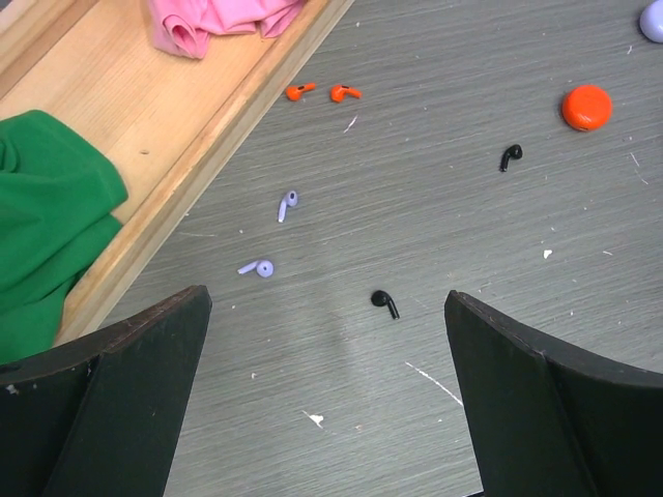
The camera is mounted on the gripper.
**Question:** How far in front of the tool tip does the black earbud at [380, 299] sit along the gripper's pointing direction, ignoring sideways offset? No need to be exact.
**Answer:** 13 cm

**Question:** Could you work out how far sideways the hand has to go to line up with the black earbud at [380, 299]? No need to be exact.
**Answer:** right by 5 cm

